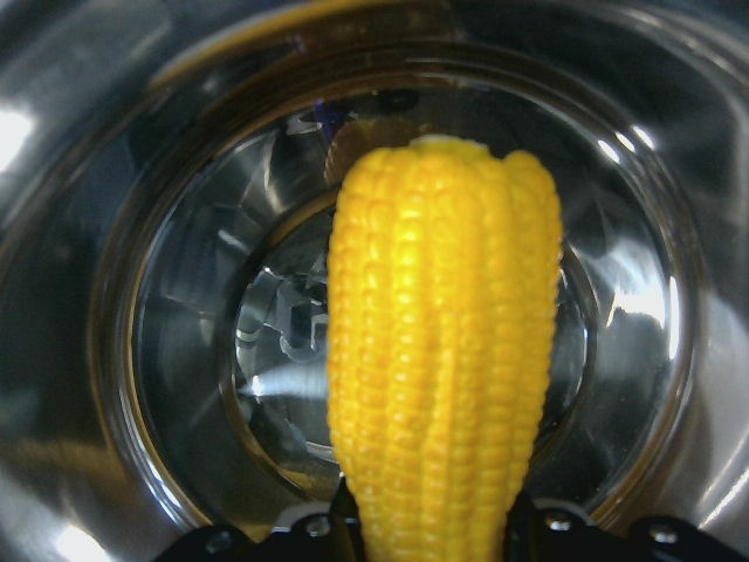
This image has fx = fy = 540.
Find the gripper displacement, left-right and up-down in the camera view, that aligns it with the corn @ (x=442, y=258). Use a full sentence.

Lining the jaws up with the corn requires a translation of 1 mm to the right and 68 mm up.

